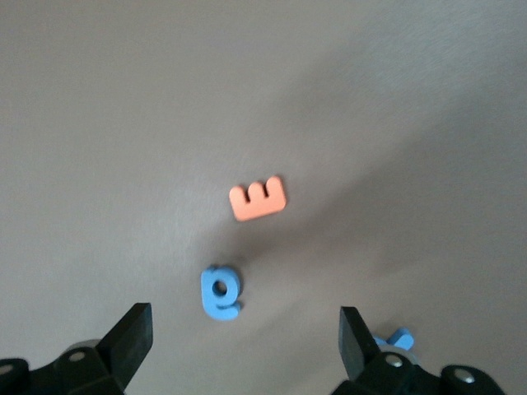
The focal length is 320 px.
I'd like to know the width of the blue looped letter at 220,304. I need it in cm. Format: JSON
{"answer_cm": 2.4}

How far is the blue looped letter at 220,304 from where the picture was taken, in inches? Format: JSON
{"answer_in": 8.1}

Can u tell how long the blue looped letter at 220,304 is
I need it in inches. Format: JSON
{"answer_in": 1.4}

